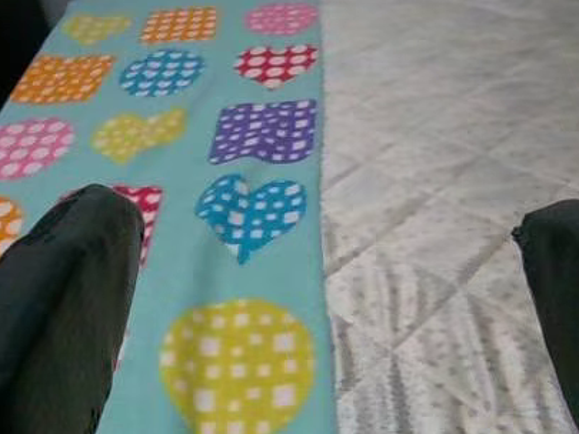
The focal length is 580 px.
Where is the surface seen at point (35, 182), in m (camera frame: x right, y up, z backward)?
(-0.311, 0.043, -0.704)

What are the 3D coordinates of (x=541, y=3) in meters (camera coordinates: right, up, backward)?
(0.433, 0.368, -0.980)

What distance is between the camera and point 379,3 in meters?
1.032

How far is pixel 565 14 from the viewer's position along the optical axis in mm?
942

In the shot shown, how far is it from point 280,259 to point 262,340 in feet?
0.321

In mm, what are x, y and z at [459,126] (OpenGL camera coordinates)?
(217, 116, -734)

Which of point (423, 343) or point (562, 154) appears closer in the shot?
point (423, 343)

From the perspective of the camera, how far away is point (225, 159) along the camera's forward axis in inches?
27.98

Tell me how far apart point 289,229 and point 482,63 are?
0.441m

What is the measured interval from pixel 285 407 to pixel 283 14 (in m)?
0.742

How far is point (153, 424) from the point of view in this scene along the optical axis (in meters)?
0.457

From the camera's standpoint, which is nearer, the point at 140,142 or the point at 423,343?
the point at 423,343

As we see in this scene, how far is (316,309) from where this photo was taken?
53.3 cm

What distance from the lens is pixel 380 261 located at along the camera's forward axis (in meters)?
0.576

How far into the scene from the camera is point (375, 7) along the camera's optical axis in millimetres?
1018

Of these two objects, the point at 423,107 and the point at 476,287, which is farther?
the point at 423,107

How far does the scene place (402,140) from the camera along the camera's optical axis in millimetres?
720

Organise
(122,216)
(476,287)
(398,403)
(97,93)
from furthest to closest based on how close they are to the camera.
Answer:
1. (97,93)
2. (476,287)
3. (398,403)
4. (122,216)

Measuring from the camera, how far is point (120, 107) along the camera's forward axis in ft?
2.684

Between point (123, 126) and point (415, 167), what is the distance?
0.392 metres

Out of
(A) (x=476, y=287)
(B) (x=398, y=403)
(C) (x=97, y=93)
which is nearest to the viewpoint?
(B) (x=398, y=403)

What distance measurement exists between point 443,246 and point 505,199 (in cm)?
10.2

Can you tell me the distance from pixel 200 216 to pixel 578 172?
1.395 feet
